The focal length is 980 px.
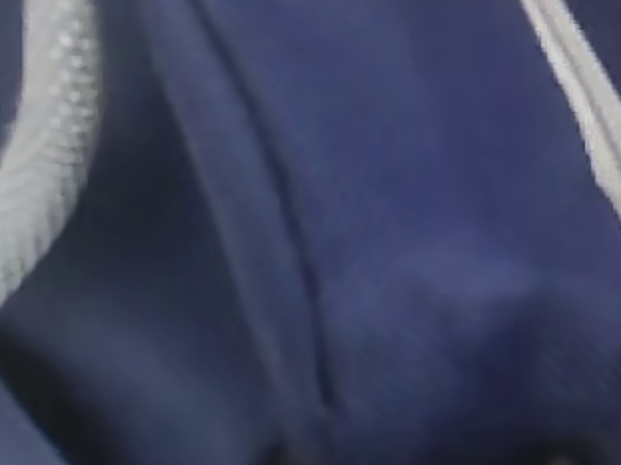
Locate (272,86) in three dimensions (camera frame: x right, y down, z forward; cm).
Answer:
(-0.4, -1.4, 9.8)

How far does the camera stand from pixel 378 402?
94 mm

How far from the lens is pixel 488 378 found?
0.10m

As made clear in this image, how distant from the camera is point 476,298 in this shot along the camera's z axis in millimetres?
96

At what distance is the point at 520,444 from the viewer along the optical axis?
0.331 feet

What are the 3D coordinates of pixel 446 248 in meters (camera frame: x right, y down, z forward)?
(0.014, 0.002, 0.097)

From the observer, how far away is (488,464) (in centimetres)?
10.0

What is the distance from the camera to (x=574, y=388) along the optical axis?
0.330 ft

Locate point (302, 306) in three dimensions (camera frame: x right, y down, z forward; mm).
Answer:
(-1, 7, 95)

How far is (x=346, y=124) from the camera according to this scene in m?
0.10

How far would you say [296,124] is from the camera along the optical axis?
0.320 ft

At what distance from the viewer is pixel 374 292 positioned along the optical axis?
0.309ft
